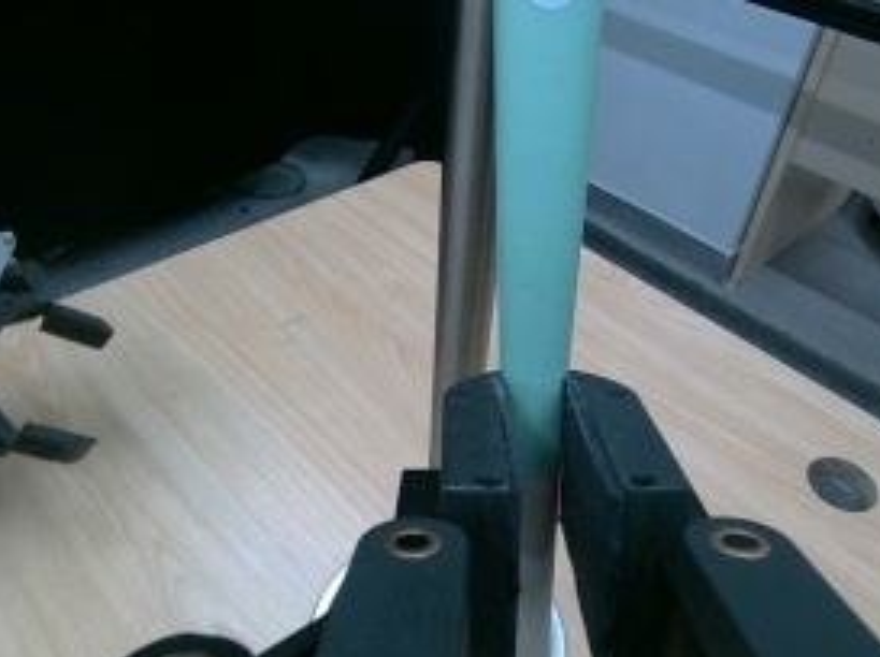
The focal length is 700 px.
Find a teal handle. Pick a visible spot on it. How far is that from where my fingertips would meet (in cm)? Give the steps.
Where the fingertips would meet: at (527, 426), depth: about 11.2 cm
Teal handle: at (536, 272), depth: about 8.6 cm
Forward = object depth - fingertip depth = 8.6 - 11.2 = -2.6 cm
Right of the fingertips: about -0.1 cm
Down from the fingertips: about -2.1 cm
Total distance = sqrt(forward^2 + right^2 + down^2) = sqrt((-2.6)^2 + (-0.1)^2 + (-2.1)^2) = 3.3 cm
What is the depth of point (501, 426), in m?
0.088
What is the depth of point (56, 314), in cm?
44.7
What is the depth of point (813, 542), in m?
0.462
